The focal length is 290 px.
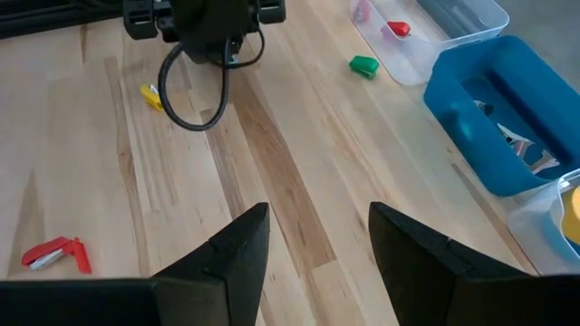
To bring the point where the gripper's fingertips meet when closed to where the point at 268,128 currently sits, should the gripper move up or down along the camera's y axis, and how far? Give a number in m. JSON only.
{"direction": "up", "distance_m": 0.064}

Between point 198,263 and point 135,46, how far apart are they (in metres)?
0.47

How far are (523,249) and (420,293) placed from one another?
32.9 cm

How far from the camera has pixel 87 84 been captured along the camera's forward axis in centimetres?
38.9

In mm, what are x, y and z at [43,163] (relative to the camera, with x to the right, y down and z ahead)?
(-290, -1, 333)

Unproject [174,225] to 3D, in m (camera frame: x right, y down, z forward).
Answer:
(-0.129, 0.064, 0.308)

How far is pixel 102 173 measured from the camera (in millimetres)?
331

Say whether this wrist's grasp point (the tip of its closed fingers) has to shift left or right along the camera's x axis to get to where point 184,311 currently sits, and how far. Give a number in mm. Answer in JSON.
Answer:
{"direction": "left", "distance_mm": 27}

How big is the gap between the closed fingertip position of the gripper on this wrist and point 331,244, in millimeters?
210

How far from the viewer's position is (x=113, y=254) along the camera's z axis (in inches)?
11.48

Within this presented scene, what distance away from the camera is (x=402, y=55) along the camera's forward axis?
0.42m

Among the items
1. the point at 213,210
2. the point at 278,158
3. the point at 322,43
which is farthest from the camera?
the point at 322,43

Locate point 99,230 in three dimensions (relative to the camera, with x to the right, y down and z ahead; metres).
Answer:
(-0.205, 0.069, 0.301)

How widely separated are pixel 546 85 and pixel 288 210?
35.2cm

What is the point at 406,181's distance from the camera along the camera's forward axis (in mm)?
346

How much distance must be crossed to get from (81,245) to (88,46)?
0.30m

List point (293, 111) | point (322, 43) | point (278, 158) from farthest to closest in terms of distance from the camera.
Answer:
1. point (322, 43)
2. point (293, 111)
3. point (278, 158)

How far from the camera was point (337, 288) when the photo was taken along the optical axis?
287 mm

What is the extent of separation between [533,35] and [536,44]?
0.08 m

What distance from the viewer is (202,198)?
32.3 centimetres

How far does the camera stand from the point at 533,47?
1757mm

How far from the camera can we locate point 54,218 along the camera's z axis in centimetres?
30.5

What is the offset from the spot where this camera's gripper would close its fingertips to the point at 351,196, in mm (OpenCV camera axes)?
(50, 19, 224)

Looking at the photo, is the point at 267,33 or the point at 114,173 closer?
the point at 114,173

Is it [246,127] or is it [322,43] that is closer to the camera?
[246,127]

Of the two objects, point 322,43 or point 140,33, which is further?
point 322,43

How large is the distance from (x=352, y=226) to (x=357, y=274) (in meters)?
0.05
